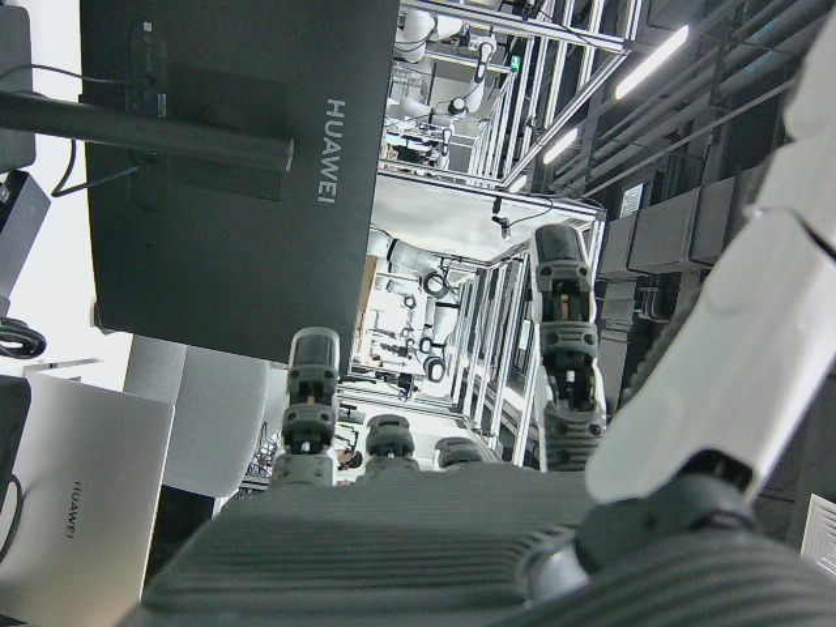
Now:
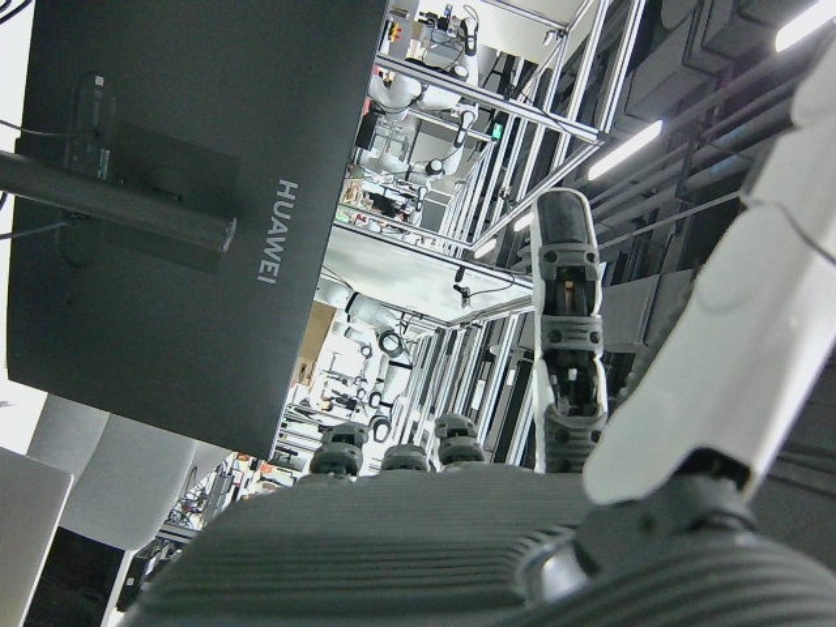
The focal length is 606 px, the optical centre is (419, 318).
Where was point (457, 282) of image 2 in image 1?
[495, 214]
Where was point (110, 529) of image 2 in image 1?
[198, 480]
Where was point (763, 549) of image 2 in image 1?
on the gripper
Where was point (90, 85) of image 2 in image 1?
[141, 32]
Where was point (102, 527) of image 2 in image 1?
[191, 478]
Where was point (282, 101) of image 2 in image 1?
[321, 20]
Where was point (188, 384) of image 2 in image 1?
[265, 310]
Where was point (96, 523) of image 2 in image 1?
[184, 475]
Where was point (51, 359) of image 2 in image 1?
[138, 302]
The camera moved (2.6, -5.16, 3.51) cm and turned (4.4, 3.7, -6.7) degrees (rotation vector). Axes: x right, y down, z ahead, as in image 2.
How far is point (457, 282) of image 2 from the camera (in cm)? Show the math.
Match in image 1: (495, 214)
Lens distortion: small
Corrected for the turn = (495, 214) rotated by (-4.4, -3.7, 6.7) degrees = (464, 269)
Parallax in y = 269 - 282 = -13 px
Pixels from centre = 269 - 318 = -49 px
Depth = (focal length · move down - pixels from centre · move ahead) / parallax = (606 · (-5.16) - (-49) · 3.51) / (-13) = (-3126.96 - (-171.99)) / (-13) = -2954.97 / (-13) = 227.3 cm
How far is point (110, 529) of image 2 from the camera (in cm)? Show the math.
Match in image 1: (198, 480)
Lens distortion: small
Corrected for the turn = (198, 480) rotated by (-4.4, -3.7, 6.7) degrees = (126, 505)
Parallax in y = 505 - 529 = -24 px
Pixels from centre = 505 - 318 = 187 px
Depth = (focal length · move down - pixels from centre · move ahead) / parallax = (606 · (-5.16) - 187 · 3.51) / (-24) = (-3126.96 - 656.37) / (-24) = -3783.33 / (-24) = 157.6 cm
